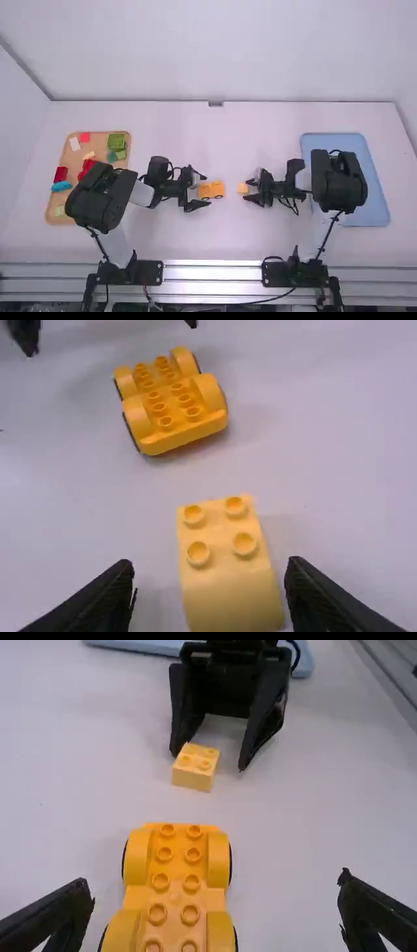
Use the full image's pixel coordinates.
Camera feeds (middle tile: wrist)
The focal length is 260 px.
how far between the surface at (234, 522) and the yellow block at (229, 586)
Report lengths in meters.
Roughly 0.023 meters in a straight line.

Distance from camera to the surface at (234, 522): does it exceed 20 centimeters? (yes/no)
no

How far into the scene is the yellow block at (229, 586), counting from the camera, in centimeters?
It's about 8.2 centimeters away.

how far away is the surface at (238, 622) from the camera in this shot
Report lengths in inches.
The camera is 3.3 inches from the surface at (238, 622).

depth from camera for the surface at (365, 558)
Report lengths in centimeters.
It's 10.1 centimeters away.

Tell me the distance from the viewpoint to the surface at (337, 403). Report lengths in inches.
6.6 inches or so.

